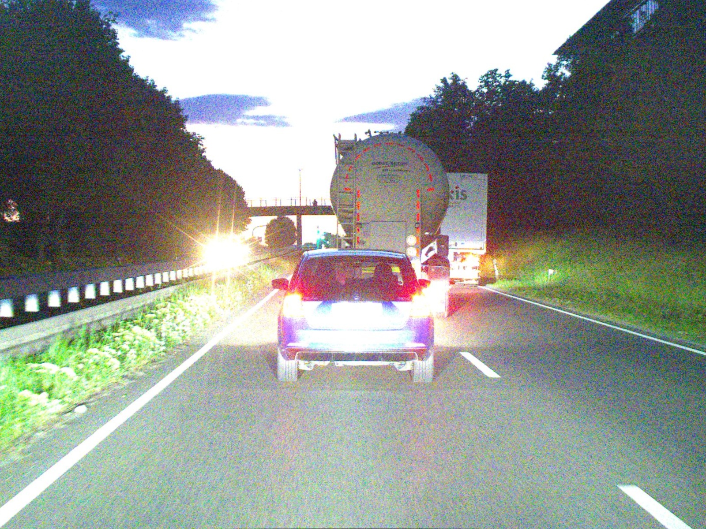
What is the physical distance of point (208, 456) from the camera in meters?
10.7

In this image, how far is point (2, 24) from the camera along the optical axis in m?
77.9

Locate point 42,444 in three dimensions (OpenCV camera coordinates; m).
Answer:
(-2.30, 1.32, 11.15)

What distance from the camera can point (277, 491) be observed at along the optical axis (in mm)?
9264

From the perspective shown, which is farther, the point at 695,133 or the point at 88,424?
the point at 695,133

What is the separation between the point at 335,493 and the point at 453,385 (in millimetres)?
7227

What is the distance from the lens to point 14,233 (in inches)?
3123

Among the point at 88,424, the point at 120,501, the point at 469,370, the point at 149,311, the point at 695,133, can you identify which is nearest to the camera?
the point at 120,501

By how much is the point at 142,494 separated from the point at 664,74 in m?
46.3

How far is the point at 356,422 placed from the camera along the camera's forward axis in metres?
12.9

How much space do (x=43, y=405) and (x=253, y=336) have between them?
1281 centimetres

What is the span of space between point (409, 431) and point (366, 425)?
0.41 metres

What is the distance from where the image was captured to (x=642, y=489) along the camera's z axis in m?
9.46

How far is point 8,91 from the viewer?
2609 inches

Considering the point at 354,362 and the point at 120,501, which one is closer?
the point at 120,501

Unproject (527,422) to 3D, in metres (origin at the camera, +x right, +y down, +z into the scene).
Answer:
(1.51, 1.35, 13.03)

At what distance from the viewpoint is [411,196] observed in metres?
30.2

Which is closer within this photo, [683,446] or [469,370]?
[683,446]

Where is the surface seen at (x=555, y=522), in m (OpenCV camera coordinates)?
(1.12, 1.42, 8.39)

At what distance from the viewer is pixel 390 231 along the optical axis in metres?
30.1

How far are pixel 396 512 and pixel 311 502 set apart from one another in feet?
1.98

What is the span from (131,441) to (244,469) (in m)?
1.53

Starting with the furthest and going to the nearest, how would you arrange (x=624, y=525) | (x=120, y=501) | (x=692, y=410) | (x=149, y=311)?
(x=149, y=311), (x=692, y=410), (x=120, y=501), (x=624, y=525)
